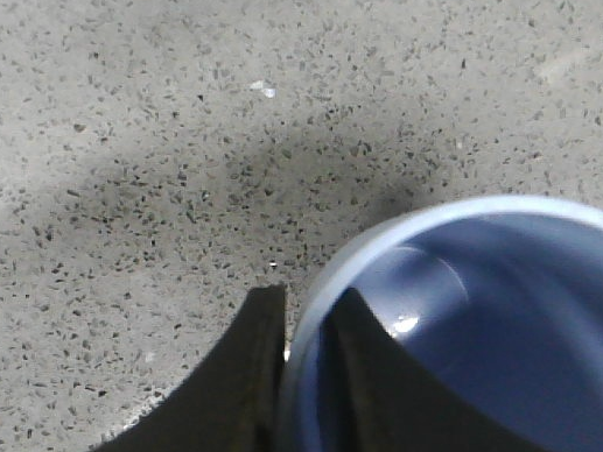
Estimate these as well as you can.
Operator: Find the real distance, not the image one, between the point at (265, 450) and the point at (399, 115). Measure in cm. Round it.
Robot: 14
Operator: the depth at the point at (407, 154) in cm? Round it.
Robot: 20
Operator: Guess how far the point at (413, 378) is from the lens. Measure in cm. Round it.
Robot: 8
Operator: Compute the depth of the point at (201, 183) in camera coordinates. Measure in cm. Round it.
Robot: 19
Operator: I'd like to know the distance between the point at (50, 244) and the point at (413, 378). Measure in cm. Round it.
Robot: 14
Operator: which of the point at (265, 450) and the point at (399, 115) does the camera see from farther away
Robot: point at (399, 115)
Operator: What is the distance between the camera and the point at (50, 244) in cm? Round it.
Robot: 19
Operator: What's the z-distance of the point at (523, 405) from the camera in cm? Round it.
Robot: 16
